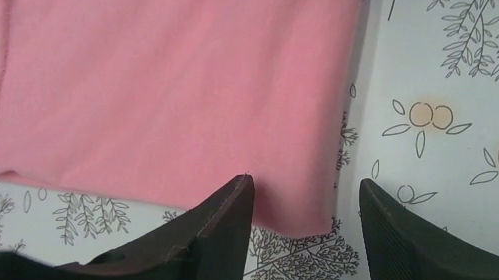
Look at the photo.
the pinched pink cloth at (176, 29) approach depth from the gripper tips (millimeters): 72
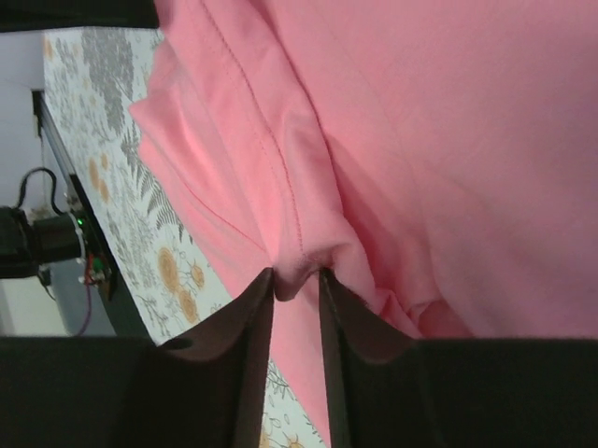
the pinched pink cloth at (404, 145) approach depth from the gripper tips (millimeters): 25
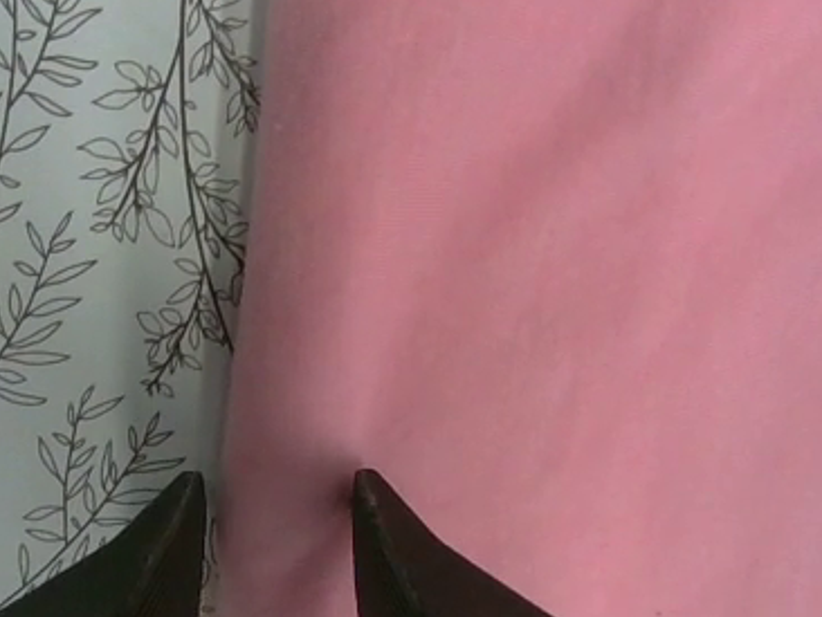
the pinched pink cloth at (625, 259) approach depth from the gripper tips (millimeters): 26
